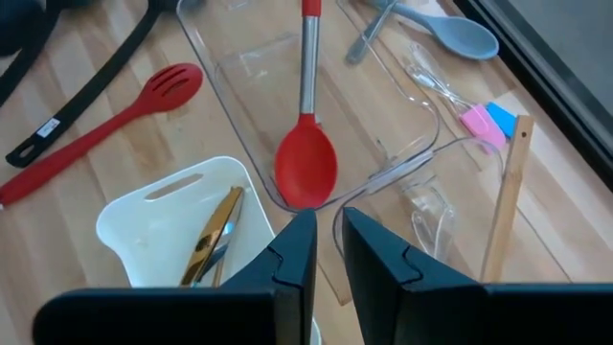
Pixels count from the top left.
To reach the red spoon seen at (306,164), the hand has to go left.
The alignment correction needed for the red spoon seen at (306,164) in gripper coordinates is 0.010 m left and 0.063 m down.
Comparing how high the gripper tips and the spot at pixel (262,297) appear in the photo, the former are higher.
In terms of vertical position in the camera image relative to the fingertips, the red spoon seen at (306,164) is further up.
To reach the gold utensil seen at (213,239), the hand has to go left.
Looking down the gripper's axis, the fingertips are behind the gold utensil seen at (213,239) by 0.177 m.
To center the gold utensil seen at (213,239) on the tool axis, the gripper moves 0.105 m left and 0.122 m down.
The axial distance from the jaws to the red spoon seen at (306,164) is 0.238 m.
